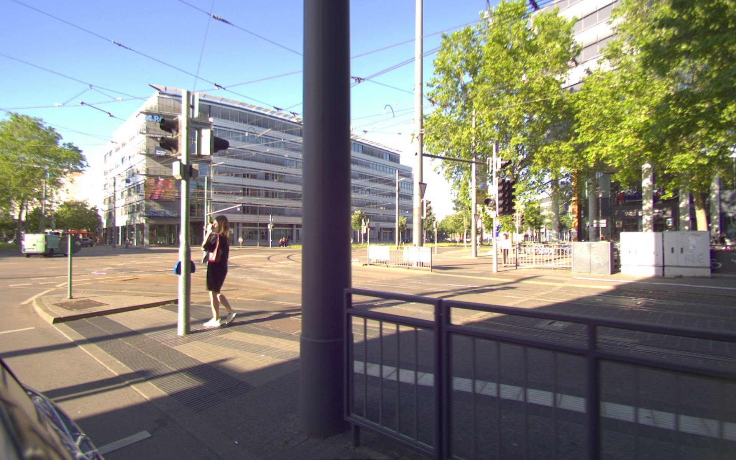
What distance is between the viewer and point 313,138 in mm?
2696

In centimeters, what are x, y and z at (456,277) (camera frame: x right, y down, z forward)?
(346, 174, 1411)

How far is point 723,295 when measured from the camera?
8772mm

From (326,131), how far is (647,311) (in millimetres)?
7734

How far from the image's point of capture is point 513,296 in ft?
30.9

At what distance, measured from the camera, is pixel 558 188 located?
3293 centimetres

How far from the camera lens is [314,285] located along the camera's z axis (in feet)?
38.3

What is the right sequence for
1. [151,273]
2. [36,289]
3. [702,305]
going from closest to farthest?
[702,305] < [36,289] < [151,273]

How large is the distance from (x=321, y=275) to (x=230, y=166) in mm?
59190

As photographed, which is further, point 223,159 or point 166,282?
point 223,159

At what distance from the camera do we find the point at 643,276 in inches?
490

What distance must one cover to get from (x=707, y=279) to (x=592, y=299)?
18.5ft

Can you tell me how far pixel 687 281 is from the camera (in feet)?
36.3

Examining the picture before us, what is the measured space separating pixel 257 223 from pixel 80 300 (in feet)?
214

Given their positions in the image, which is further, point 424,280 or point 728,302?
point 424,280

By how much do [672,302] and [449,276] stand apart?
6.84 m

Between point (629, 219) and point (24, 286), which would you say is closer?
point (24, 286)

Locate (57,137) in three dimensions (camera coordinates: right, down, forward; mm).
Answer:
(-51862, -15155, 65002)

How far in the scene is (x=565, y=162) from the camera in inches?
1042

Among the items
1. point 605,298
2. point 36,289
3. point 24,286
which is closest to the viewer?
point 605,298

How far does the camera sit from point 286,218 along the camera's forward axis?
252 feet

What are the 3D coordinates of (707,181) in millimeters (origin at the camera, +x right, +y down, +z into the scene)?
(26282, -3534, 29128)

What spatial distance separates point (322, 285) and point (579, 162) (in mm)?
28559
